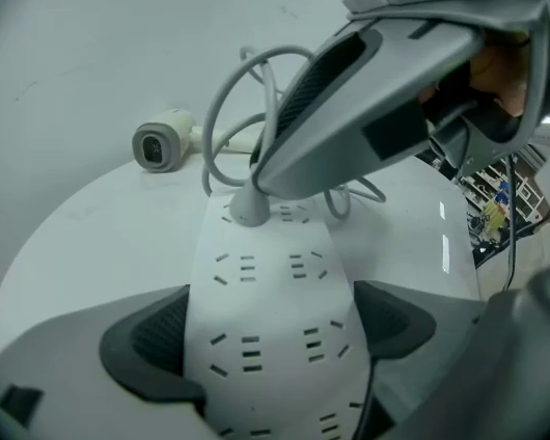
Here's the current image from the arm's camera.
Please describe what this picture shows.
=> A gripper with dark pads is positioned around a white power strip on a white round-edged table, while another grey gripper-like device is at a plug with a grey cord and a white cylindrical device lies behind.
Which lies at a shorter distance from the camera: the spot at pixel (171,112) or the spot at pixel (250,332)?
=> the spot at pixel (250,332)
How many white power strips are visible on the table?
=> One
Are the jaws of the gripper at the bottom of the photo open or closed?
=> Open, around an object
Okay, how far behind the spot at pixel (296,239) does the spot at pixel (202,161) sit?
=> ~12.6 cm
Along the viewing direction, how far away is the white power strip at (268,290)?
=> ~8.2 cm
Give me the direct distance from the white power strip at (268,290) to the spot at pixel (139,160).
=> ~23.9 cm
